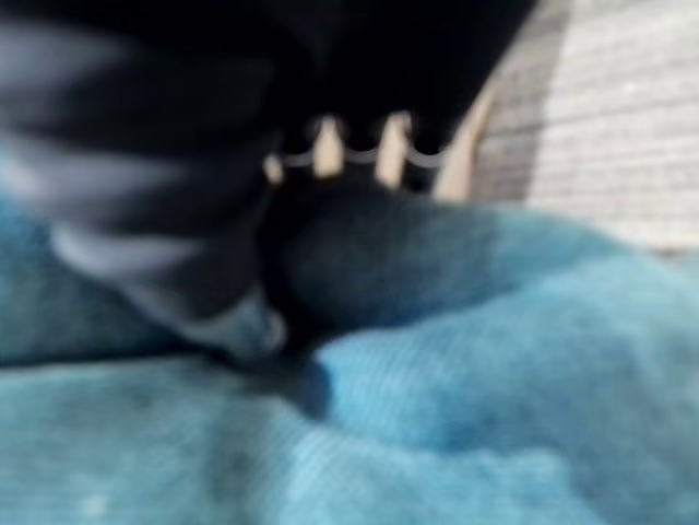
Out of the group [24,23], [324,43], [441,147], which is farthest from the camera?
[441,147]

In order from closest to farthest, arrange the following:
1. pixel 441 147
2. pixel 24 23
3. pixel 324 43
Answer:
1. pixel 24 23
2. pixel 324 43
3. pixel 441 147

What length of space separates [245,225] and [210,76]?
1.03 inches

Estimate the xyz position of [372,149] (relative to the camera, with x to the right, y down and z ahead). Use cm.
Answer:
(1.2, -3.8, 10.1)

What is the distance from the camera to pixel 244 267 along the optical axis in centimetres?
7.1

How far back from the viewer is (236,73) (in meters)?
0.047

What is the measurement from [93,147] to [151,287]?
0.090ft

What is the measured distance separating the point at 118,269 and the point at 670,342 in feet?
0.357

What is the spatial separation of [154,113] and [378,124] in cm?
5.9

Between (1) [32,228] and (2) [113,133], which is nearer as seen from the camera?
(2) [113,133]

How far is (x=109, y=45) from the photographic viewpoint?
0.038 meters

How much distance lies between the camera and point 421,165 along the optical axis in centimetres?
10.0

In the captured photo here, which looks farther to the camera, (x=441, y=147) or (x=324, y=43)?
(x=441, y=147)

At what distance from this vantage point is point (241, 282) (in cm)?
7.3

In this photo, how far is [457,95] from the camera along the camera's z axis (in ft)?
0.255

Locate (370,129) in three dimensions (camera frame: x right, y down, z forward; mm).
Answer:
(10, -39, 91)

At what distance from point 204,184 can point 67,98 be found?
0.061ft

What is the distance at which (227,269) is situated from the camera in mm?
69

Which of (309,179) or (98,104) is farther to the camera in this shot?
(309,179)

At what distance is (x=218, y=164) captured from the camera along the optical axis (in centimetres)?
5.3

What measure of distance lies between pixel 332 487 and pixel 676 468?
2.46 inches

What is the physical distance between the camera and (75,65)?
0.124 ft

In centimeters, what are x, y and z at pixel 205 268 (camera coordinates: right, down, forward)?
(-2.4, -0.2, 6.6)
